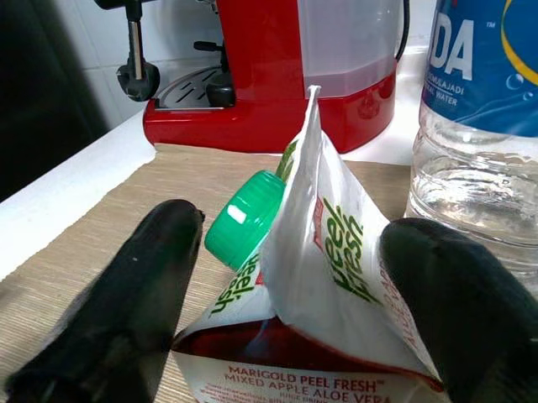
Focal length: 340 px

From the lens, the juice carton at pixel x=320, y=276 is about 8.5 centimeters away.
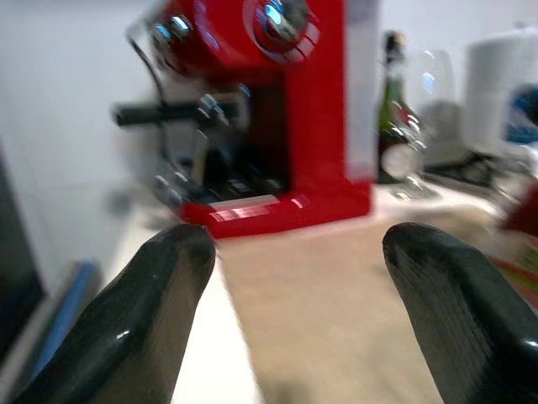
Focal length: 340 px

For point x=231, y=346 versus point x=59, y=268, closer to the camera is point x=231, y=346.
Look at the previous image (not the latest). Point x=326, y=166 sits 11.4 centimeters from the camera.
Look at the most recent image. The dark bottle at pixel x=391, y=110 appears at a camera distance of 51.9 centimeters.
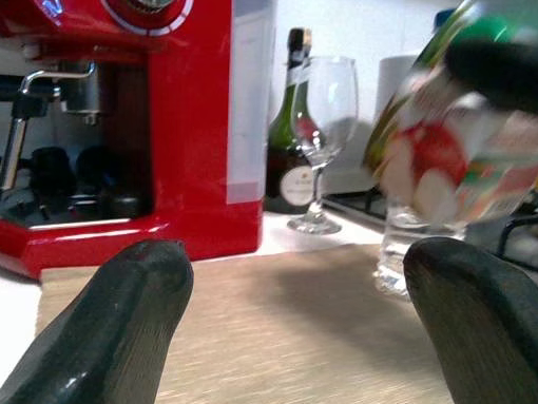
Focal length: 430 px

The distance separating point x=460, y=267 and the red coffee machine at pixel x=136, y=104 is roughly 34.2 centimeters.
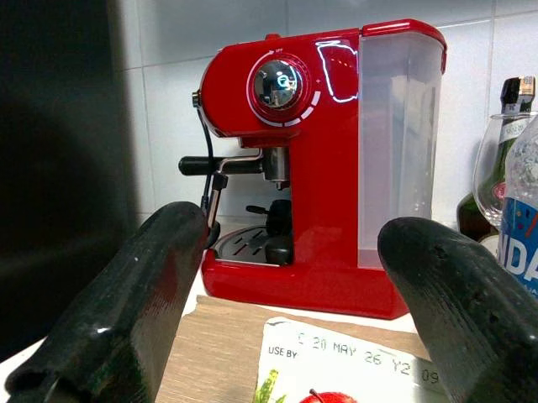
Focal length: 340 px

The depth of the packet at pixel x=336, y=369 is 14.5 centimeters.
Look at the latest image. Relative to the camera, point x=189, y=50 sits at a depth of 58.0 centimeters.
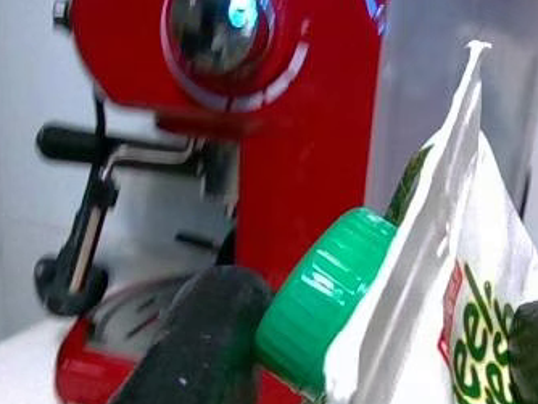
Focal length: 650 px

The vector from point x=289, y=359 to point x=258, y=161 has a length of 24.7 centimeters.
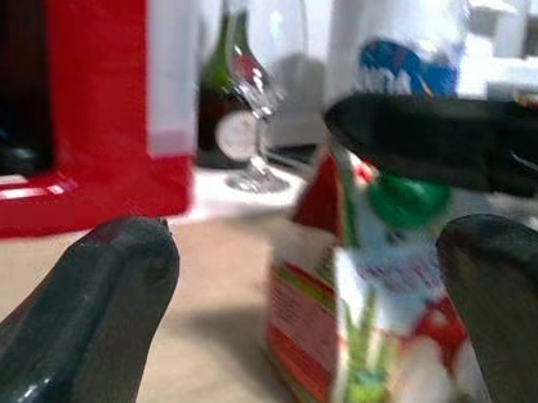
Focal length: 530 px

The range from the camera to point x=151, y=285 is 8.7 centimeters.
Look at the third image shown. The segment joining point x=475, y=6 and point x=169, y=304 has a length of 21.8 centimeters.
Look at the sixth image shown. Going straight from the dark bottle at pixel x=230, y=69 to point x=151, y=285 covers 46.5 centimeters.
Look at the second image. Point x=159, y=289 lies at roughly 6.4 centimeters from the camera.
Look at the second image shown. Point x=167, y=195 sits 38.6 centimeters from the camera.
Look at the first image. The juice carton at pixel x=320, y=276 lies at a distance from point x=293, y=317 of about 1.6 centimeters.
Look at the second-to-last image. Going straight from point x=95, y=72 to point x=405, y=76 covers 15.8 centimeters.
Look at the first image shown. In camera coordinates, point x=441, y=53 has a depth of 9.2 centimeters.
